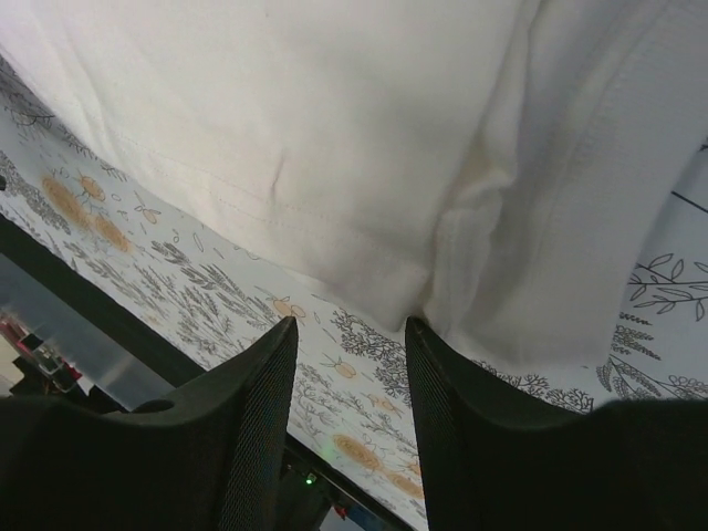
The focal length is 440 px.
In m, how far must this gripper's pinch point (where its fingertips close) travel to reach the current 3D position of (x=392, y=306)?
0.016

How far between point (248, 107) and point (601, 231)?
0.101 m

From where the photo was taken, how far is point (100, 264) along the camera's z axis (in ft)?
1.086

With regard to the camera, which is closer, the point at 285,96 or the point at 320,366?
the point at 285,96

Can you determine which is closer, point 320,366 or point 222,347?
point 320,366

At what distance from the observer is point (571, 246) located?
0.384 feet

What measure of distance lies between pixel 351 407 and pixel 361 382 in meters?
0.037

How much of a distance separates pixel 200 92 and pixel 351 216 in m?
0.058

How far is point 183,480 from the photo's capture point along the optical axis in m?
0.055

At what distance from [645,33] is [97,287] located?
0.409m

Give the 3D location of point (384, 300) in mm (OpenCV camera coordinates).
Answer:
(10, 10, 149)

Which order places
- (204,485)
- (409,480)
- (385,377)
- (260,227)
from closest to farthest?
1. (204,485)
2. (260,227)
3. (385,377)
4. (409,480)

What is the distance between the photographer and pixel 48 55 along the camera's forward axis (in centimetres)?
14.4

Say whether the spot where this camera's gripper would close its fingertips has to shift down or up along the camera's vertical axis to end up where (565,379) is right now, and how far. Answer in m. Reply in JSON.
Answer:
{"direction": "down", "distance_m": 0.019}

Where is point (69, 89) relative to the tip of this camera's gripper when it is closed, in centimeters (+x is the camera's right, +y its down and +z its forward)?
(-9.8, -8.3, 0.1)

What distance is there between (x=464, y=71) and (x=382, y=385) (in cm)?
16.4

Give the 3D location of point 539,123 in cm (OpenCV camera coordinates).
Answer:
(4.2, -3.3, 9.8)

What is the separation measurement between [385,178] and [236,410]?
0.074 meters

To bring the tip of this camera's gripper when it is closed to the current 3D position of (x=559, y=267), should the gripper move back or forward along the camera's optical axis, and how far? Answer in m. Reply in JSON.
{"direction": "back", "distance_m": 0.026}

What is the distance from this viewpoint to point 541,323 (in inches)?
5.49

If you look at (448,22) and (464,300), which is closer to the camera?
(448,22)

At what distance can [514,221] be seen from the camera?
12.2 cm

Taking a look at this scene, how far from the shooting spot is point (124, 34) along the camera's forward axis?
0.126 m

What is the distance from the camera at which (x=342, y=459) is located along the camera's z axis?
334mm

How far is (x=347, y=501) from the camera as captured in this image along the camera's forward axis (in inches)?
15.19

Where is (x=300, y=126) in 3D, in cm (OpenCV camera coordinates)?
(-1.5, -4.0, 12.1)

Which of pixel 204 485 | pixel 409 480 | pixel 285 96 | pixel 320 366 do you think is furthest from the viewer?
pixel 409 480
